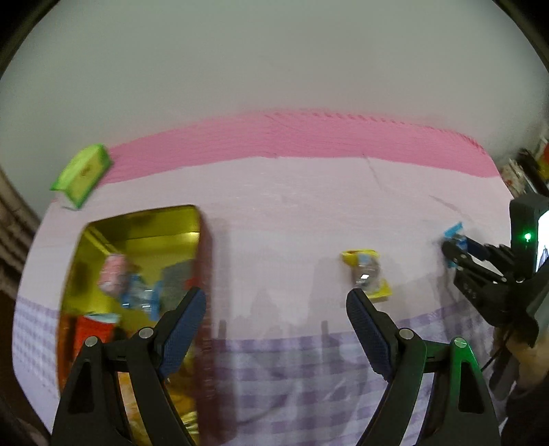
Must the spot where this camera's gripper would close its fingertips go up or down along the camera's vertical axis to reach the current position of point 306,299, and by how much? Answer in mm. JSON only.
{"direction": "down", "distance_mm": 28}

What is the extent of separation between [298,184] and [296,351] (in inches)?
7.87

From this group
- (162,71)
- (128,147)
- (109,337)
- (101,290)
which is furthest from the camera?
(128,147)

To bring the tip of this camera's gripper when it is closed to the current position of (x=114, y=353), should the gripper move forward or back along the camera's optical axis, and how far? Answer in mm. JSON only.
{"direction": "back", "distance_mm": 76}

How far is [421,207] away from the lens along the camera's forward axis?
24.9 centimetres

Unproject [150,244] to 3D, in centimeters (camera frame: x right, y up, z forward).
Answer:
(-15.0, -1.5, 22.3)

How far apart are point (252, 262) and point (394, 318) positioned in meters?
0.155

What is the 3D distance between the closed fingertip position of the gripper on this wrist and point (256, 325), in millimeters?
68

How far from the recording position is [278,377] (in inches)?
5.79

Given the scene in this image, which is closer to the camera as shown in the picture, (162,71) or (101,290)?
(101,290)

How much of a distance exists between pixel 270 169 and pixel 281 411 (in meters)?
0.287

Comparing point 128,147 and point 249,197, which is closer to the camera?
point 249,197

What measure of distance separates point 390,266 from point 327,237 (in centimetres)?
7.9

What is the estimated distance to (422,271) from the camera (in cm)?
19.6

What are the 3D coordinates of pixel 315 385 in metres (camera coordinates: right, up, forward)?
(0.034, -0.130, 0.142)

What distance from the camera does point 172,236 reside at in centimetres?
22.9

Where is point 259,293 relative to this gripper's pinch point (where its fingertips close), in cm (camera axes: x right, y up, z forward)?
(-1.4, -2.3, 6.1)

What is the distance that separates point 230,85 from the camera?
1.069 ft

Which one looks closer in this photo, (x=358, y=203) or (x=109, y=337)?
(x=109, y=337)

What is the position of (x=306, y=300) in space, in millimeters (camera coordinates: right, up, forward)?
(29, -64, 187)

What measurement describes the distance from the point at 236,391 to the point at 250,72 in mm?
463

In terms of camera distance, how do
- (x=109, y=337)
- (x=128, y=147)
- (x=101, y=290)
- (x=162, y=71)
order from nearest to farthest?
(x=109, y=337) < (x=101, y=290) < (x=162, y=71) < (x=128, y=147)

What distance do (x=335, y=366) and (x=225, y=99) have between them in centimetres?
45.1

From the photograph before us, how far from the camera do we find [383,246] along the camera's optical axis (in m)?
0.217

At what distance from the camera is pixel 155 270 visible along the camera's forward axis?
8.04 inches

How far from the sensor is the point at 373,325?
7.5 cm

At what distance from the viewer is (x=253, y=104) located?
36.4 cm
